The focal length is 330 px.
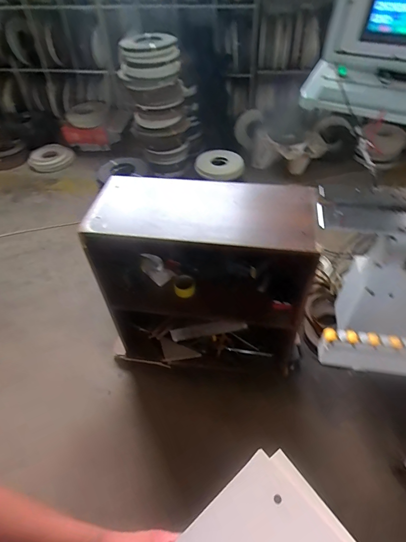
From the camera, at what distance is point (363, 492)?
1.41m

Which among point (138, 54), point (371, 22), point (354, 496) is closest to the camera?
point (371, 22)

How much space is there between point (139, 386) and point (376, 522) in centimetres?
118.9

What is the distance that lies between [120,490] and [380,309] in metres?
1.48

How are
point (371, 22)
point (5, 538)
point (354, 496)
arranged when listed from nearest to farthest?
1. point (5, 538)
2. point (371, 22)
3. point (354, 496)

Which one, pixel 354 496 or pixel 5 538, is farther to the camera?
pixel 354 496

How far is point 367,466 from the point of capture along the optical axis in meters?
1.44

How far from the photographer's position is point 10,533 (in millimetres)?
421

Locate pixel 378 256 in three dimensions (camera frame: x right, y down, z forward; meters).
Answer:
(0.628, -0.053, 1.176)

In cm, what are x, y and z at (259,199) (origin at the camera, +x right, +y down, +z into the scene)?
(22.3, -28.0, 129.1)

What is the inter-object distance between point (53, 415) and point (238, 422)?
0.95 metres

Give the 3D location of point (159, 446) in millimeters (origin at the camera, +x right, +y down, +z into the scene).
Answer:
(-224, 907, 1702)

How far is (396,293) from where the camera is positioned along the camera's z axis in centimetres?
125.2

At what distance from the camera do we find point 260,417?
5.566 feet

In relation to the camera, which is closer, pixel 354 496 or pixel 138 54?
pixel 354 496

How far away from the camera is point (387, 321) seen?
133.6cm

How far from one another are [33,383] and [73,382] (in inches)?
8.59

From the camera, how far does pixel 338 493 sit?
1440 millimetres

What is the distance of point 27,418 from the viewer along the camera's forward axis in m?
1.66

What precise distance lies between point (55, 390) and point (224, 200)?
4.313 feet

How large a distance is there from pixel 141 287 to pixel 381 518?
1375mm

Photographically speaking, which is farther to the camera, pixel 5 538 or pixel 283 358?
pixel 283 358

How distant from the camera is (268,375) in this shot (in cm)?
171.5
